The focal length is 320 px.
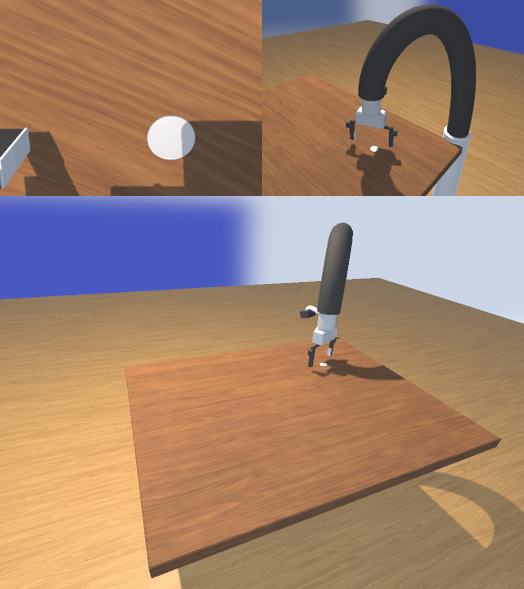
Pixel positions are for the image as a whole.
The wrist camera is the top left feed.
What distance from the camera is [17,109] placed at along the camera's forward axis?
163 mm

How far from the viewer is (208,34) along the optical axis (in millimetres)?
146

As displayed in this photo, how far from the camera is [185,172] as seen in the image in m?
0.172

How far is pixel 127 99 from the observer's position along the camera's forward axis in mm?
159

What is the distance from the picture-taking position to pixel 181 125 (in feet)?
0.525

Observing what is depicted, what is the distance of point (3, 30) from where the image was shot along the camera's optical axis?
0.491 ft

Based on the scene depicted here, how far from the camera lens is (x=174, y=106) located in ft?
0.521

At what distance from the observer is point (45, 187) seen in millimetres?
179

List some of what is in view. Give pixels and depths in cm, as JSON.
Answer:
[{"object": "coin", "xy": [170, 137], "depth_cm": 16.3}]

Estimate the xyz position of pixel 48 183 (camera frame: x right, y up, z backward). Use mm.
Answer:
(-44, -46, -178)

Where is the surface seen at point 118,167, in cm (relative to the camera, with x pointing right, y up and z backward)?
(-0.6, -3.7, -17.3)
